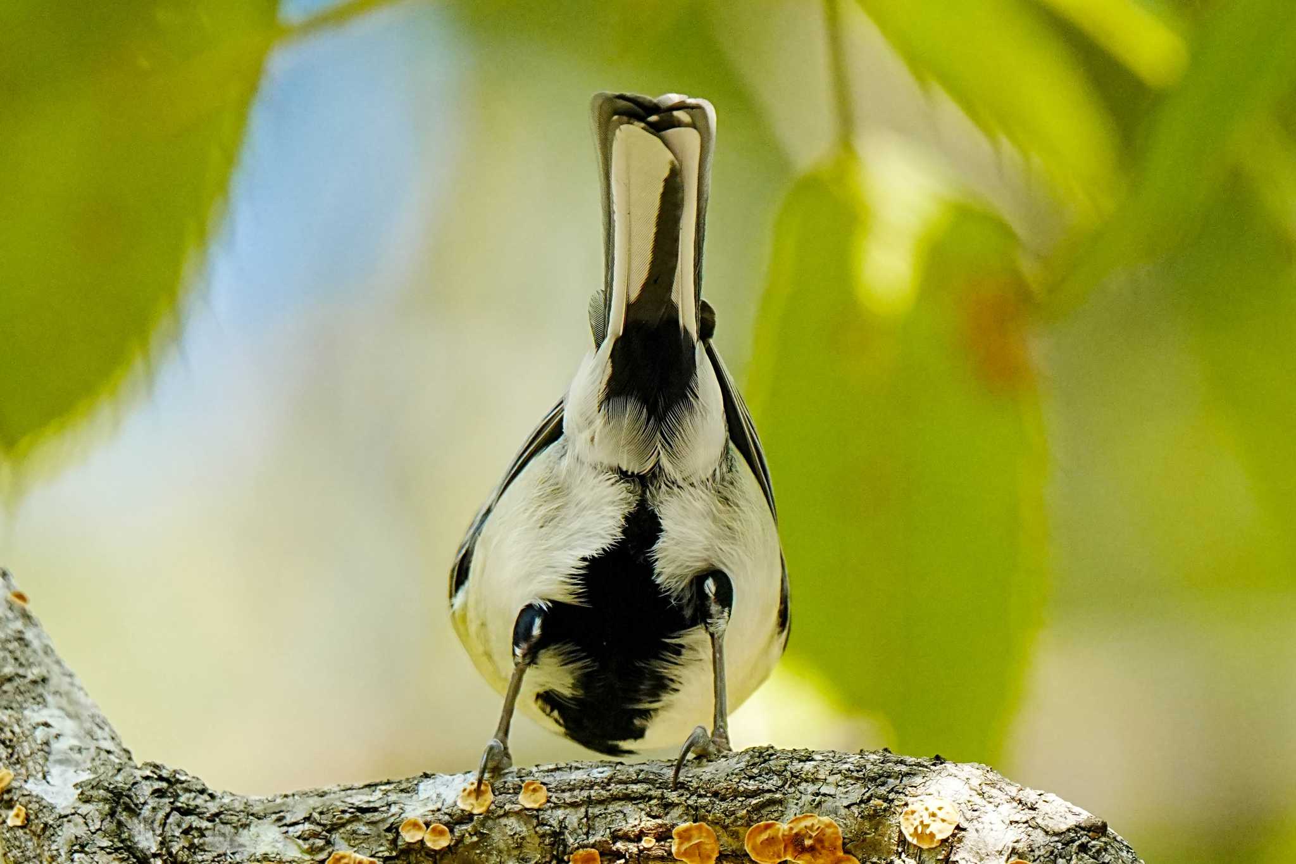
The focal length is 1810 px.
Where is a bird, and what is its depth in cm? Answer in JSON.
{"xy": [631, 491], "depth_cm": 28.9}
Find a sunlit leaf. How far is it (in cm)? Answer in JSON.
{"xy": [906, 469], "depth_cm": 30.9}
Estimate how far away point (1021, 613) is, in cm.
30.0
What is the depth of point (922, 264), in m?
0.307
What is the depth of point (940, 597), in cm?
30.5
